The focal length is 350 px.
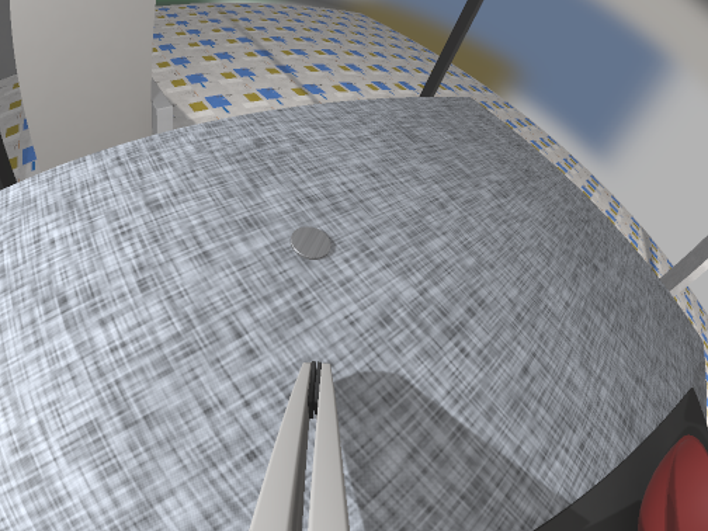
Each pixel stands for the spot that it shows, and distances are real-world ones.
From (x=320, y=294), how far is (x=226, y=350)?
0.182ft

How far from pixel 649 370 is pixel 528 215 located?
0.642ft

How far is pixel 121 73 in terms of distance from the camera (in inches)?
35.05

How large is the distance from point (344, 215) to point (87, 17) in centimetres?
118.6

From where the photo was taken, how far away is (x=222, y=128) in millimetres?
232

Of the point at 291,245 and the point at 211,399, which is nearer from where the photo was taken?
the point at 211,399

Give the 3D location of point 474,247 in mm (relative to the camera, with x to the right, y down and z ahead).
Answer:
(86, -13, 238)

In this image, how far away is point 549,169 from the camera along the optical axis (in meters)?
0.412

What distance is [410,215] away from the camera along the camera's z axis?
0.236m

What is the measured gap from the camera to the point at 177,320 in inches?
5.46

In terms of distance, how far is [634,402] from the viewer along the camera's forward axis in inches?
7.79

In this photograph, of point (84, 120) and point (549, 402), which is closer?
point (549, 402)

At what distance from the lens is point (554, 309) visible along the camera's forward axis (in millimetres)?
228

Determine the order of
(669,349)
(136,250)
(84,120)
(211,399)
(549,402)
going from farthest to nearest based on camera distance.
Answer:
(84,120) > (669,349) > (549,402) > (136,250) > (211,399)

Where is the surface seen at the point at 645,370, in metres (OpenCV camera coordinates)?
(0.267, 0.096, 0.227)

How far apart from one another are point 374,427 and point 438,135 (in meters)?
0.299

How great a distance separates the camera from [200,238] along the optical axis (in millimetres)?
169
